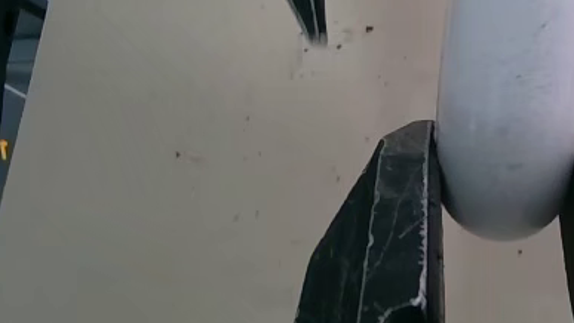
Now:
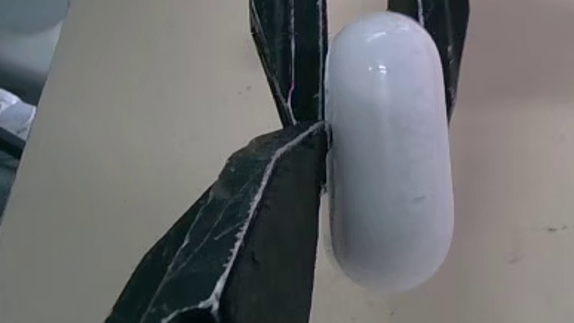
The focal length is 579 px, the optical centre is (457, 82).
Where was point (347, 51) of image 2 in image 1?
moved
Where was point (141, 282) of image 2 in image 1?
on the gripper
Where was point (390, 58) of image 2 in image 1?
moved
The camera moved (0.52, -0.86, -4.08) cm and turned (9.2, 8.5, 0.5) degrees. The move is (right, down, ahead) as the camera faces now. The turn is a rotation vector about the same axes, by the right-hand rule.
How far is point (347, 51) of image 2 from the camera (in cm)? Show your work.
Same point in image 1: it moved, so can't triangulate
Depth by eye ≈ 10.2 cm
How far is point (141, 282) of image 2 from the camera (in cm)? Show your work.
Same point in image 1: it moves with the camera, so can't triangulate
Depth by eye ≈ 6.1 cm
